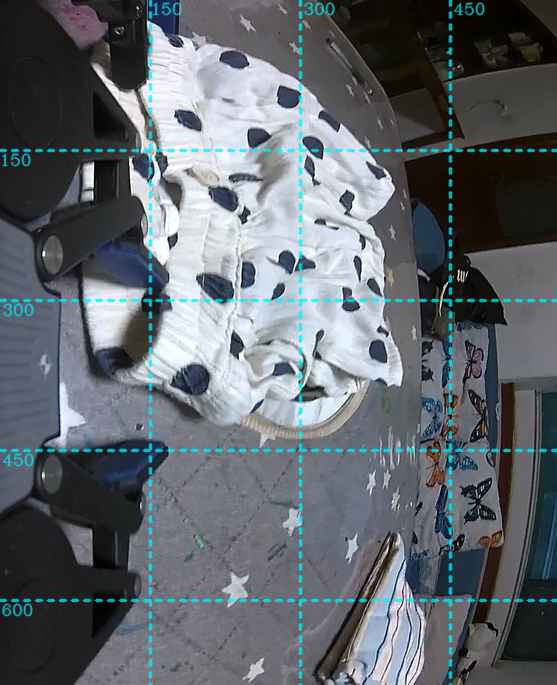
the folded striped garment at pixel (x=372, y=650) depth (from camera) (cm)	27.5
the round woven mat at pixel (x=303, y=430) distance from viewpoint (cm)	26.4
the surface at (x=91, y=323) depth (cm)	14.0
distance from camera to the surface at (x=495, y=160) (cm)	205.8
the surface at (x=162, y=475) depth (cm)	16.3
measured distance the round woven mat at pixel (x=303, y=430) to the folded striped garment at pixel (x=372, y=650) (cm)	26.1
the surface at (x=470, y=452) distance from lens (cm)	156.0
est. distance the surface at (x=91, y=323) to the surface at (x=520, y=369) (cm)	212.9
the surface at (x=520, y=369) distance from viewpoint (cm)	173.3
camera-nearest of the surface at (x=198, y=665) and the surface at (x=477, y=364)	surface at (x=198, y=665)
